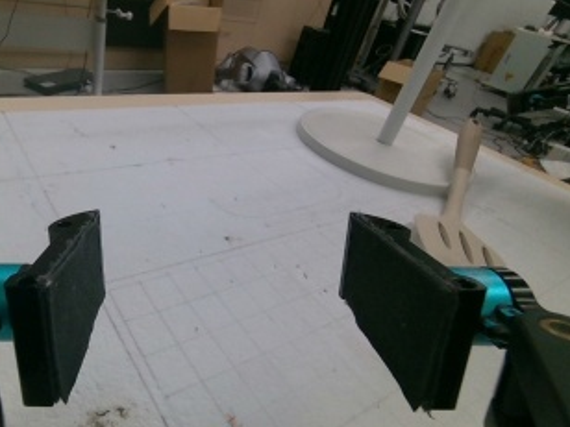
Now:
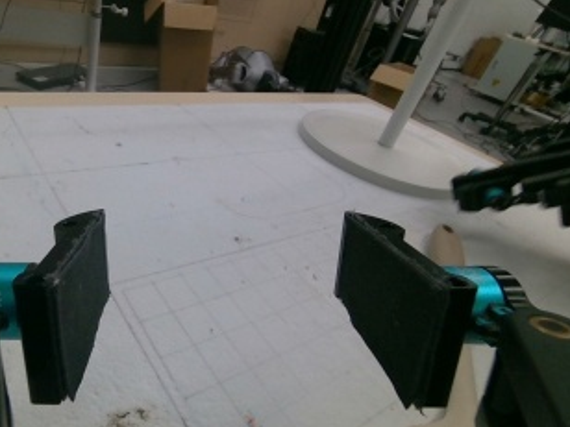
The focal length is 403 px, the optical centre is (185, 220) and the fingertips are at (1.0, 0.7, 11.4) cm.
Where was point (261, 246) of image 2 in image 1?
[252, 245]
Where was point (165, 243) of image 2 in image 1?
[154, 243]
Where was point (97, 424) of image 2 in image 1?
[76, 422]
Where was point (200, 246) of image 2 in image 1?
[190, 246]
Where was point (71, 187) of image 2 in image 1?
[63, 190]
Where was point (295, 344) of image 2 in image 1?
[281, 343]
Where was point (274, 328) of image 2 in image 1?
[261, 326]
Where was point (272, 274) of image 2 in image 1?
[262, 273]
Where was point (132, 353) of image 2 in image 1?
[115, 352]
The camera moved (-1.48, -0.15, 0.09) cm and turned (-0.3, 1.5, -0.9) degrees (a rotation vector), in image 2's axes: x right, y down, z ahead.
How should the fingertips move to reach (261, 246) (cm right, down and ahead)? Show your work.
In image 1: (252, 245)
Lens distortion: small
Without the rotation = (252, 245) rotated by (0.3, -1.5, 0.9) degrees = (241, 244)
Parallax in x = 241 - 261 = -20 px
Pixels from centre = 241 - 185 = 56 px
Depth = (focal length × move right - pixels from centre × move ahead) / parallax = (403 × (-1.48) - 56 × 0.09) / (-20) = (-596.44 - 5.04) / (-20) = -601.48 / (-20) = 30.1 cm
Right of the camera = (x - centre x) × depth / focal length = (261 - 185) × 30.1 / 403 = 5.7 cm
Down from the camera = (y - centre y) × depth / focal length = (246 - 220) × 30.1 / 403 = 1.9 cm
From the fingertips = (right, down, depth) - fingertips = (5.7, 1.9, 30.1) - (1.0, 0.7, 11.4) = (4.7, 1.2, 18.7) cm
Between the fingers? no
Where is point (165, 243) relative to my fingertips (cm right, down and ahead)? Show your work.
In image 1: (154, 243)
Lens distortion: small
Without the rotation = (154, 243) rotated by (0.3, -1.5, 0.9) degrees = (143, 240)
Parallax in x = 143 - 165 = -22 px
Pixels from centre = 143 - 185 = -42 px
Depth = (focal length × move right - pixels from centre × move ahead) / parallax = (403 × (-1.48) - (-42) × 0.09) / (-22) = (-596.44 - (-3.78)) / (-22) = -592.66 / (-22) = 26.9 cm
Right of the camera = (x - centre x) × depth / focal length = (165 - 185) × 26.9 / 403 = -1.3 cm
Down from the camera = (y - centre y) × depth / focal length = (243 - 220) × 26.9 / 403 = 1.5 cm
From the fingertips = (right, down, depth) - fingertips = (-1.3, 1.5, 26.9) - (1.0, 0.7, 11.4) = (-2.3, 0.8, 15.5) cm
Between the fingers? no
